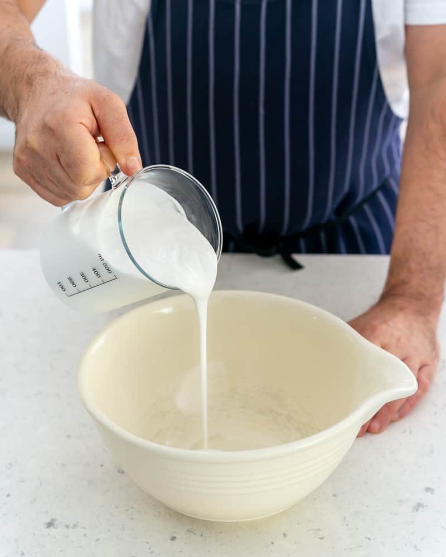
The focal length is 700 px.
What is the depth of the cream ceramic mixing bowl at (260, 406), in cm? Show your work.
Endpoints: (79, 391), (416, 391)
Real size ≈ 38.5 cm
Size in pixels = 416 - 79 = 337 px
Depth = focal length * real size / size in pixels = 700 * 38.5 / 337 = 80.0 cm
